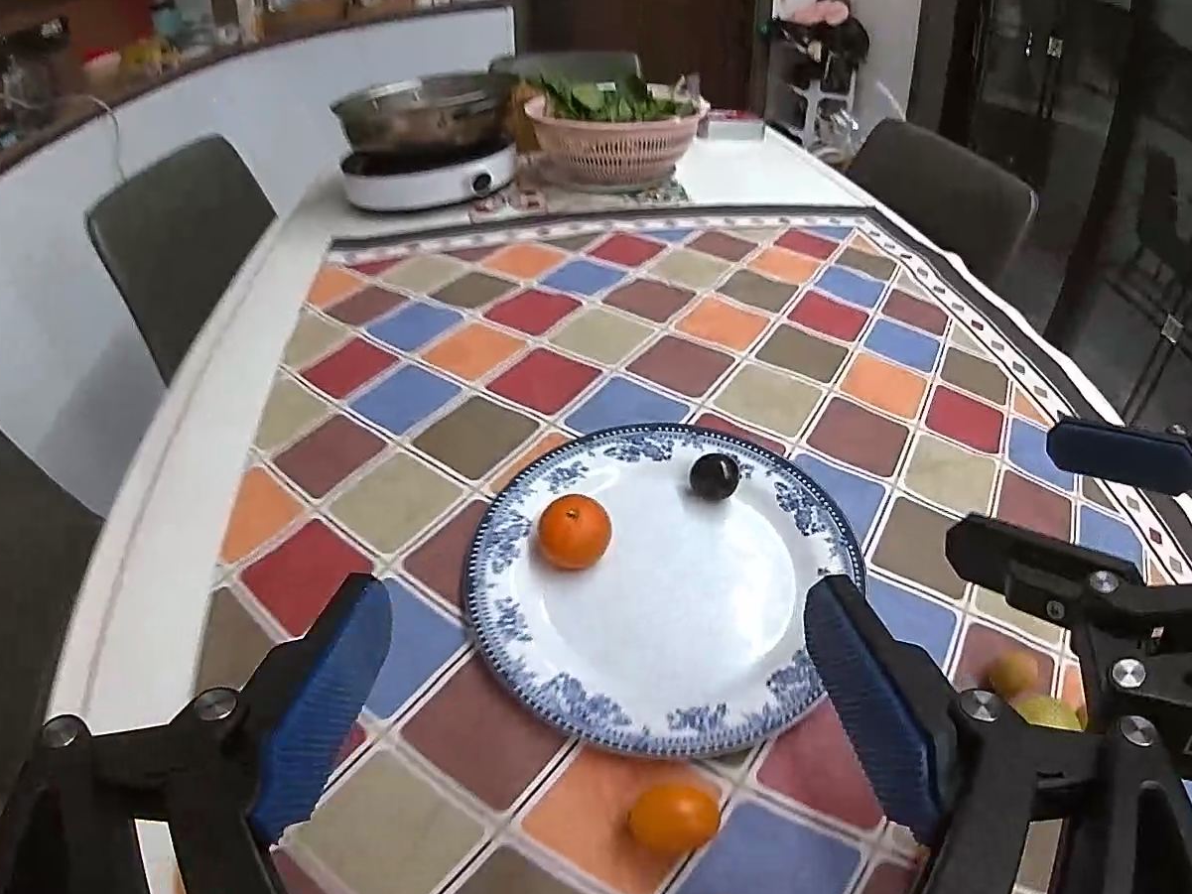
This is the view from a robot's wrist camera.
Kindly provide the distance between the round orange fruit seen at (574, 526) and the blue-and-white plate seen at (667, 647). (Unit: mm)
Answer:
81 millimeters
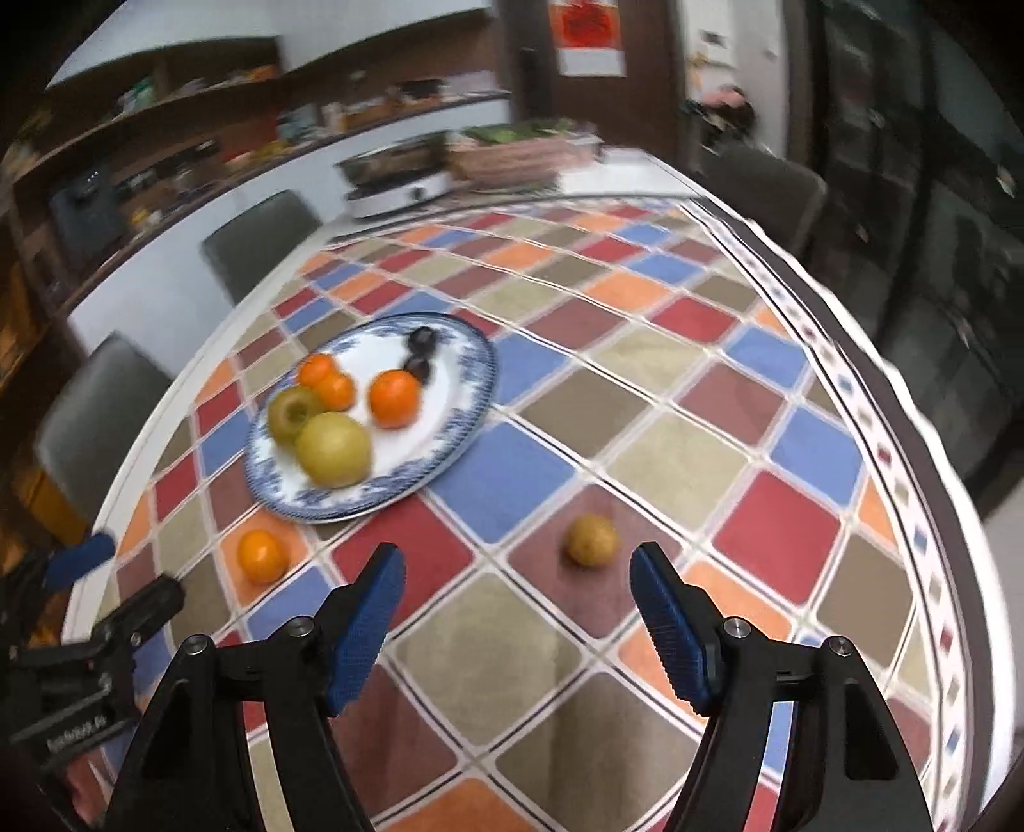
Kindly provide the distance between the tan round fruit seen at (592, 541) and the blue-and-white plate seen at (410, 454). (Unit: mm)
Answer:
131 millimeters
